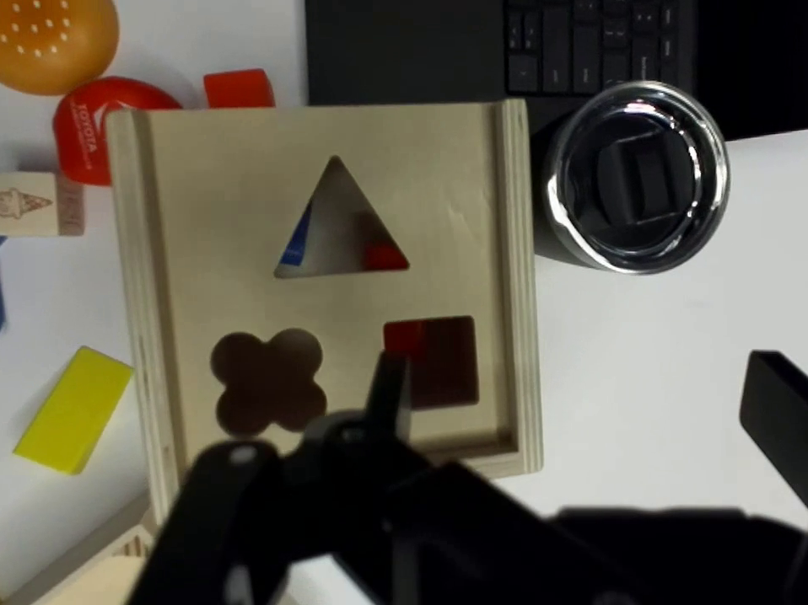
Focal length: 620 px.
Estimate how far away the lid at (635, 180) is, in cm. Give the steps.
Physical size ≈ 7.1 cm
Endpoints: (635, 82), (635, 273)
Size in pixels = 273 - 82 = 191 px
Distance from the camera = focal length × physical size / size in pixels = 620 × 7.1 / 191 = 23.0 cm
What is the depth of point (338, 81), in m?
0.33
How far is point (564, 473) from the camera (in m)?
0.39
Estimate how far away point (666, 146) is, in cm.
24.1
